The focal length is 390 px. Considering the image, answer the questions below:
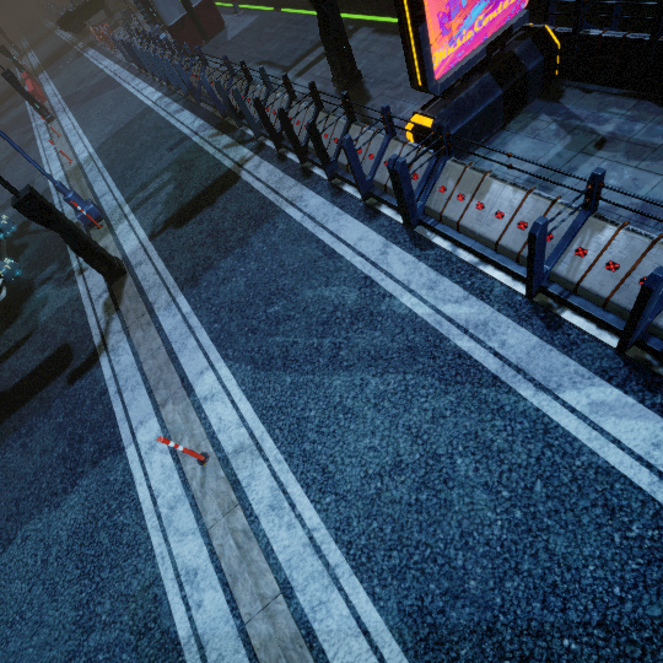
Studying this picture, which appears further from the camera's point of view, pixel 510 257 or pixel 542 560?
pixel 510 257

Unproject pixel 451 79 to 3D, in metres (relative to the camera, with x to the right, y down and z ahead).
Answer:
(1.85, -3.93, 6.42)

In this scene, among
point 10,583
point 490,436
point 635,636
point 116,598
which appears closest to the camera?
point 635,636

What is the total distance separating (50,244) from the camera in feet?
40.1

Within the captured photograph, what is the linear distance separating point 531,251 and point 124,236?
10103 mm

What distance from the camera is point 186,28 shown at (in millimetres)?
16374

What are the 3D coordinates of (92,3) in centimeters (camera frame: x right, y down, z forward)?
(-1580, -2158, 2626)

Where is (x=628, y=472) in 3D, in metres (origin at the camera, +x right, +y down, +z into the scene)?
(2.93, 1.40, 3.96)

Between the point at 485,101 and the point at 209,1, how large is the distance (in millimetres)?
15500

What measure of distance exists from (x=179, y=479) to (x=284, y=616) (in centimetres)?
255

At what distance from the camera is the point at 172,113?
14.3 metres

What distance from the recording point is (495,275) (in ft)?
18.7

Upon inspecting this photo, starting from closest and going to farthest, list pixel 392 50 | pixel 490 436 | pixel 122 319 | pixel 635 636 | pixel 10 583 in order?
pixel 635 636
pixel 490 436
pixel 10 583
pixel 122 319
pixel 392 50

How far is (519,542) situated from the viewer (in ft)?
12.9

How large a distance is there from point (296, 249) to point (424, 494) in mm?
4992

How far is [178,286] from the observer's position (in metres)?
8.45

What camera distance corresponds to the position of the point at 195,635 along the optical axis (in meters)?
4.50

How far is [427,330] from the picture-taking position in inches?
222

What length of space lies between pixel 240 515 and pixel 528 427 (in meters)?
3.76

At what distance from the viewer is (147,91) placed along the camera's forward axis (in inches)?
661

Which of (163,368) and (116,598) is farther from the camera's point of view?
(163,368)

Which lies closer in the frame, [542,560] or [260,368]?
[542,560]

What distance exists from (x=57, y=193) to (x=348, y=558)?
16477 mm
